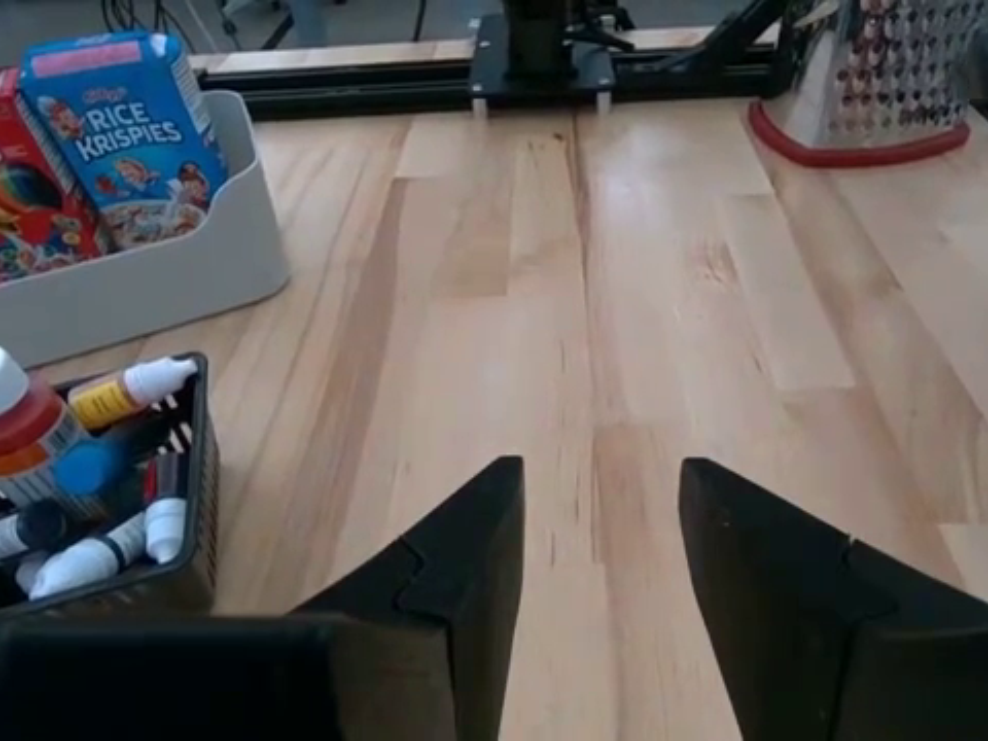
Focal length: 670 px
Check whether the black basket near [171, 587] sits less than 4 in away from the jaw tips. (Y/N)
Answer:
N
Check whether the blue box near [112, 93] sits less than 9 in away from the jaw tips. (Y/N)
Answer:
N
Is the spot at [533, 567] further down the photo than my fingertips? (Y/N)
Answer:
Y
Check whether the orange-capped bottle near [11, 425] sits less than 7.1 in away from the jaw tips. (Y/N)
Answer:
N
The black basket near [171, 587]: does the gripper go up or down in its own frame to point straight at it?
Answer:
down
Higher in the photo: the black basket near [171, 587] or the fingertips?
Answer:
the fingertips
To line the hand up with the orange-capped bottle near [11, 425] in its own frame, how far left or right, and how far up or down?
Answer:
left 7.8 in; down 1.6 in
